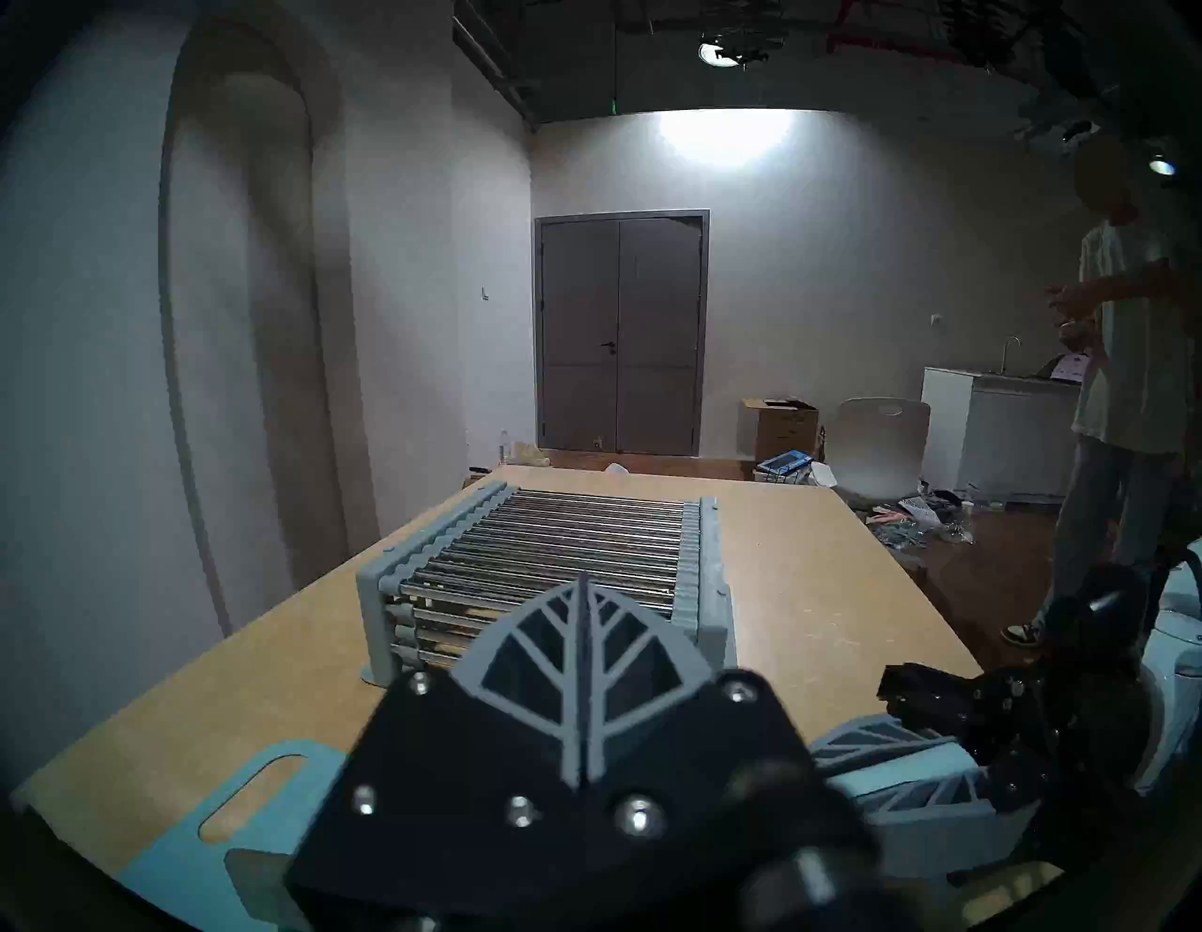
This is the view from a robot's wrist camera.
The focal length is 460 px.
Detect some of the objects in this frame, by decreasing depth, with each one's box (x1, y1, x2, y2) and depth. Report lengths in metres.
- gray double door: [537, 216, 704, 455]; 4.011 m
- cardboard box: [743, 399, 819, 462]; 3.299 m
- white cabinet: [922, 368, 1080, 501]; 2.768 m
- white chair: [825, 397, 931, 502]; 1.732 m
- metal roller rack: [357, 483, 734, 686]; 0.289 m

